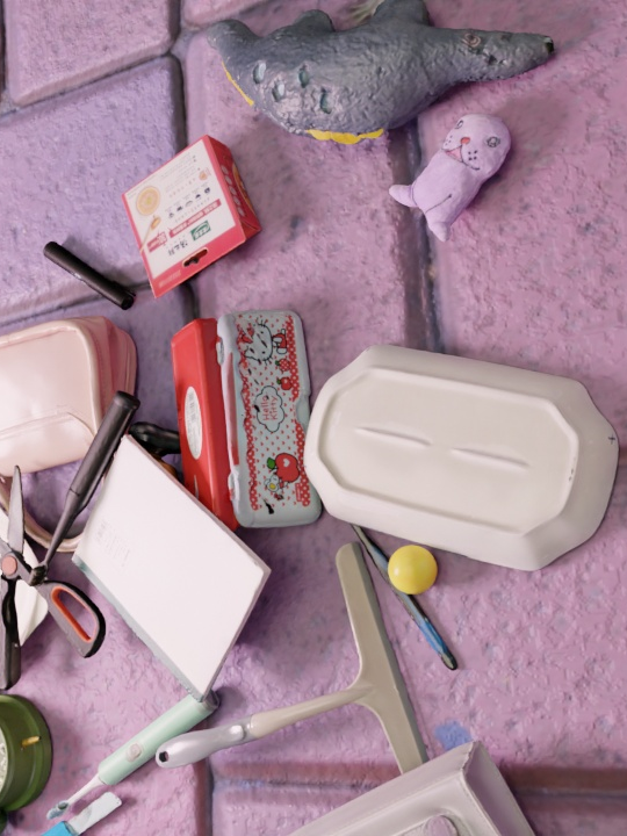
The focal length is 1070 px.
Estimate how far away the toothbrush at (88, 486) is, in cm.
101.9
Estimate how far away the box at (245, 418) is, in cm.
98.6
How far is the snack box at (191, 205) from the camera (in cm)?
104.3
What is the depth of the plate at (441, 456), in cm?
87.4
